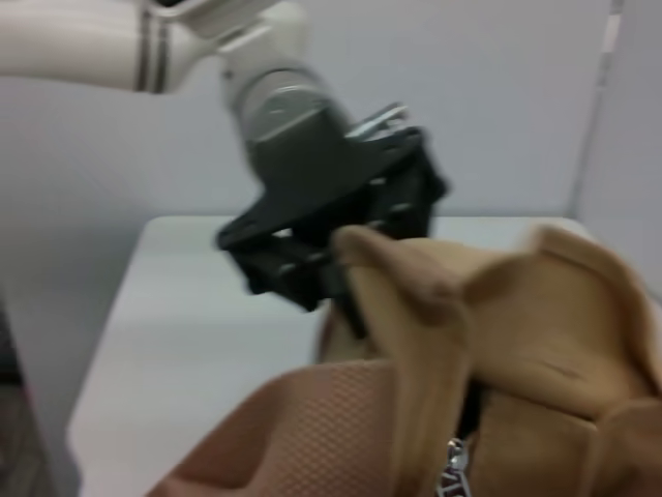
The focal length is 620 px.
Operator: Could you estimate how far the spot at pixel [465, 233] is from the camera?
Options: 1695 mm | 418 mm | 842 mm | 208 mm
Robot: 842 mm
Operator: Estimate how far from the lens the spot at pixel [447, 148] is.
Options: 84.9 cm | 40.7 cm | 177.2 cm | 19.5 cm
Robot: 84.9 cm
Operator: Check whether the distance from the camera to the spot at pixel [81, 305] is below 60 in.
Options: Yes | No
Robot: Yes
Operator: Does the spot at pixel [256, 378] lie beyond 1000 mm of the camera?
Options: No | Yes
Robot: No
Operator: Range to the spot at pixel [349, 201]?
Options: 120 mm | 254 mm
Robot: 254 mm
